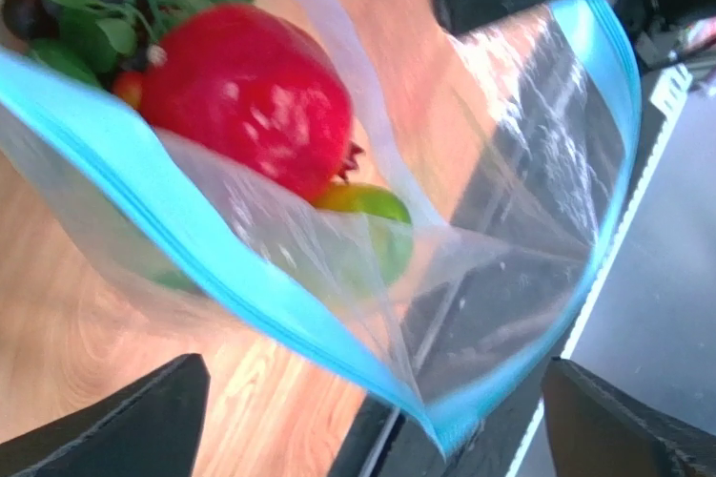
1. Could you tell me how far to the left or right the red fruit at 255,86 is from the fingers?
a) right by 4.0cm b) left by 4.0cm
b
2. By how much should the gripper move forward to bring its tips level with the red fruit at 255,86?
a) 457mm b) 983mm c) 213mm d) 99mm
d
